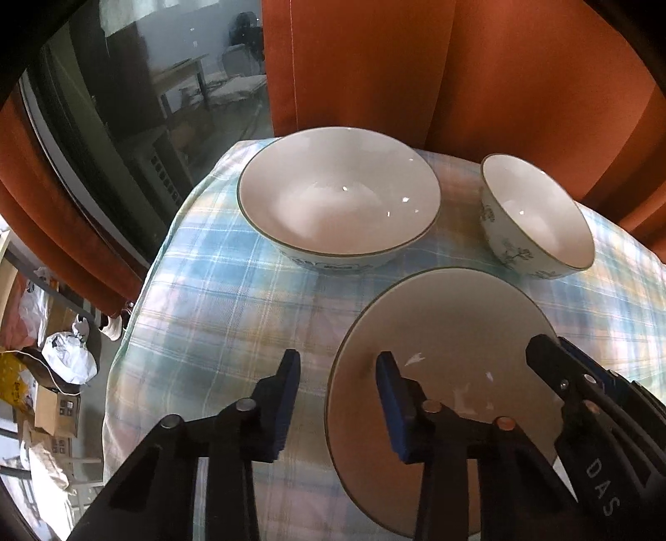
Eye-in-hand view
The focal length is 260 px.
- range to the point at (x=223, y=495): 0.04 m.
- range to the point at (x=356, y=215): 0.19 m.
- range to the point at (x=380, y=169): 0.18 m.
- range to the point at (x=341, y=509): 0.12 m.
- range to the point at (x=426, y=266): 0.20 m.
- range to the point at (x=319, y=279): 0.19 m.
